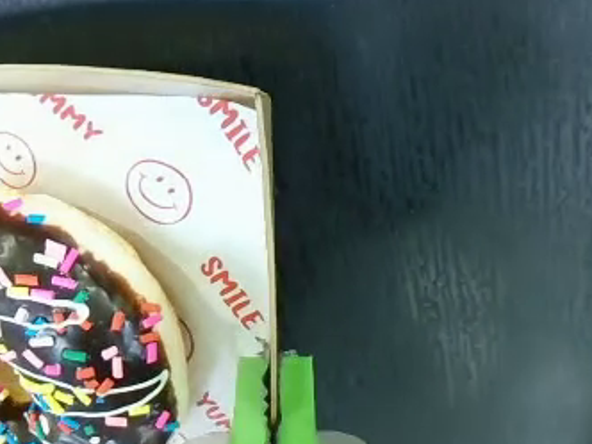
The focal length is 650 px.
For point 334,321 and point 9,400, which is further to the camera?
point 334,321

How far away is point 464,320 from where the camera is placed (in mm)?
182

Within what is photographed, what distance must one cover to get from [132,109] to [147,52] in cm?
3.0

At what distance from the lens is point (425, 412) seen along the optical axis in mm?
199

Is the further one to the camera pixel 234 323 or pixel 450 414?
pixel 450 414

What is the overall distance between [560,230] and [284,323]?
0.083 metres

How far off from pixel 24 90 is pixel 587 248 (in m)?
0.151

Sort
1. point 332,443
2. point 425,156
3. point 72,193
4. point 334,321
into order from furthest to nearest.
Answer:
point 334,321 → point 425,156 → point 72,193 → point 332,443

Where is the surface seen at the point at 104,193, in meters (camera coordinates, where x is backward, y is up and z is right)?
(-0.138, 0.006, -0.042)

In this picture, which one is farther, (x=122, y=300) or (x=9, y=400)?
(x=9, y=400)

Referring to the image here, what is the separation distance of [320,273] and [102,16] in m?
0.089

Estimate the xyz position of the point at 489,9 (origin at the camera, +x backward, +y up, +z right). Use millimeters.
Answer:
(-144, 50, 46)

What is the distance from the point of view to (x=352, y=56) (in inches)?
5.94

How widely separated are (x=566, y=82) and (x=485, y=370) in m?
0.090

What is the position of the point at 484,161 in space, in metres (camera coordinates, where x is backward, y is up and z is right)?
(-0.160, 0.015, 0.048)

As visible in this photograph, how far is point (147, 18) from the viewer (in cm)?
14.9

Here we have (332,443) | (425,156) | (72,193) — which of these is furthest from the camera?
(425,156)

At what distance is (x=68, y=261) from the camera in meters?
0.131

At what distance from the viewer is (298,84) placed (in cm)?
15.5

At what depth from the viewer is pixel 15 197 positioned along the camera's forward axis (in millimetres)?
136

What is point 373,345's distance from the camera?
0.615 ft

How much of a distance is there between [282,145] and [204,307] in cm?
4.5

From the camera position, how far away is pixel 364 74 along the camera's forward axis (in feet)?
0.501
